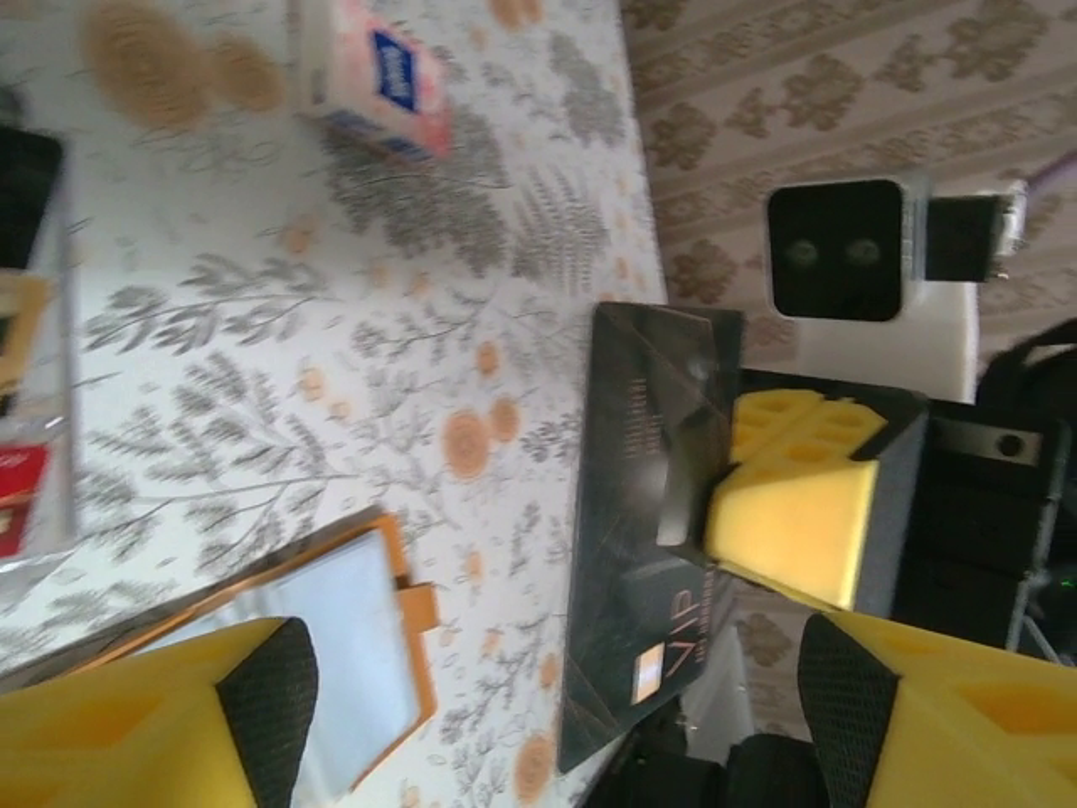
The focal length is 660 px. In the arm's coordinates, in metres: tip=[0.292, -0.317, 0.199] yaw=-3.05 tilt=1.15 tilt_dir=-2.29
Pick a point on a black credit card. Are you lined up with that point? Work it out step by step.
Black credit card: at (648, 505)
Spot straight below the gripper: (16, 605)
Gap right in the image ≈ 0.033 m
Gap up in the image ≈ 0.022 m
Image right, in the arm's axes = (cos(yaw), sin(yaw)) = (cos(-3.05), sin(-3.05)) = (-0.996, -0.091)
Image up, in the arm's axes = (-sin(yaw), cos(yaw)) = (0.091, -0.996)
Move = gap right × image right + gap up × image up = 0.033 × (-0.996, -0.091) + 0.022 × (0.091, -0.996) = (-0.031, -0.025) m
New position = tip + move = (0.292, -0.317) + (-0.031, -0.025) = (0.261, -0.342) m
Length of the move = √((-0.031)² + (-0.025)²) = 0.040 m
Lined up (within 0.02 m)? 0.040 ≥ 0.02, so no
